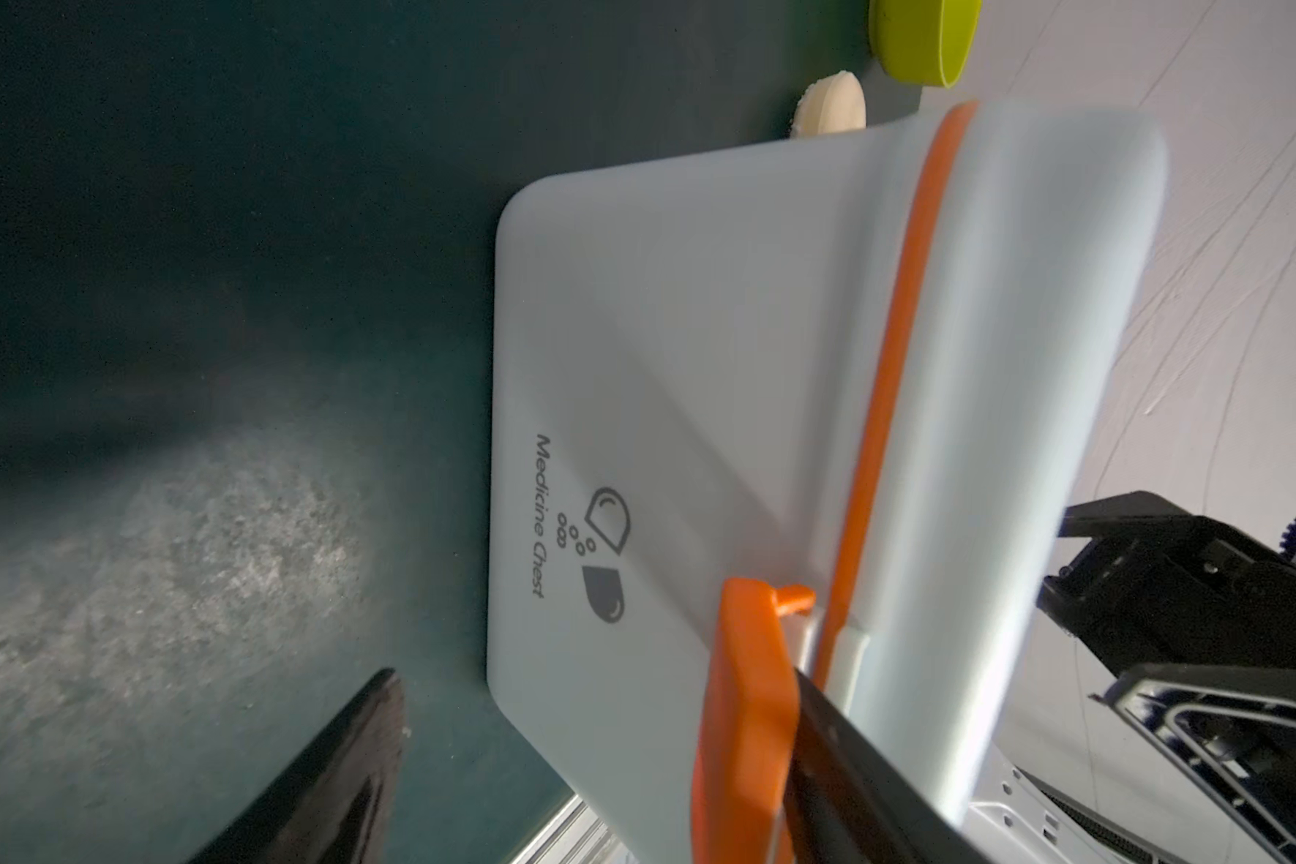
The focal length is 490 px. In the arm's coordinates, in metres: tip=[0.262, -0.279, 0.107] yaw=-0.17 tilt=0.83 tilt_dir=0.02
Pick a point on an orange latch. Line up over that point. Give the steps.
Orange latch: at (742, 729)
Going straight down, the gripper lands at: (587, 704)
Error right in the image ≈ 0.006 m
Error up in the image ≈ 0.010 m (measured in the arm's xy plane; from this camera angle, the point appears below the landing spot)
Image right, in the arm's axes = (cos(yaw), sin(yaw)) = (cos(-0.17), sin(-0.17)) = (0.986, -0.169)
Image up, in the arm's axes = (-sin(yaw), cos(yaw)) = (0.169, 0.986)
Move = error right * image right + error up * image up = 0.006 * (0.986, -0.169) + 0.010 * (0.169, 0.986) = (0.008, 0.009) m
Target = tip + move = (0.262, -0.279) + (0.008, 0.009) = (0.270, -0.270) m
Length of the move = sqrt(0.008^2 + 0.009^2) = 0.012 m
Lined up to begin with (within 0.02 m)? 0.012 < 0.02, so yes
